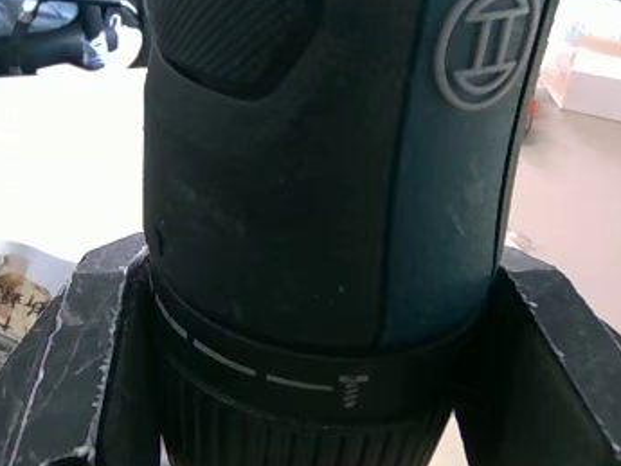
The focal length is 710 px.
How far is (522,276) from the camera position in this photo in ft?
0.256

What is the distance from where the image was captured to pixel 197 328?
71mm

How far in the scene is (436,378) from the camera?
0.248 feet

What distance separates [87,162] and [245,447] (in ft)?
1.497

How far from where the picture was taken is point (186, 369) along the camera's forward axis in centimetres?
7.5

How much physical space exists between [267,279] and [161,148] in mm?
16

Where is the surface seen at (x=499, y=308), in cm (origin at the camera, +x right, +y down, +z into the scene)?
(2.0, 0.8, 7.8)

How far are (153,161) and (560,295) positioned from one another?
0.142 feet

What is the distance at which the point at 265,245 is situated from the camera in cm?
6.3

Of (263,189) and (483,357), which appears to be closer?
(263,189)

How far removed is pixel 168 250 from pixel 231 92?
19 millimetres

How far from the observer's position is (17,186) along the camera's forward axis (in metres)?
0.464

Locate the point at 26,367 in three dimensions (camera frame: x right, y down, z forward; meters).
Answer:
(-0.026, 0.012, 0.064)

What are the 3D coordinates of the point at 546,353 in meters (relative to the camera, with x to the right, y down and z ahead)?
(0.022, 0.011, 0.068)

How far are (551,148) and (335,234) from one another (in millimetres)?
570

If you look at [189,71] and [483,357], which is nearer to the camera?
[189,71]

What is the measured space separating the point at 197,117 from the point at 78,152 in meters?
0.483

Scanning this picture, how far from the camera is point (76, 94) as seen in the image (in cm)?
60.5

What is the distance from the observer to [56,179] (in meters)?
0.476

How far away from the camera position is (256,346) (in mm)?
69
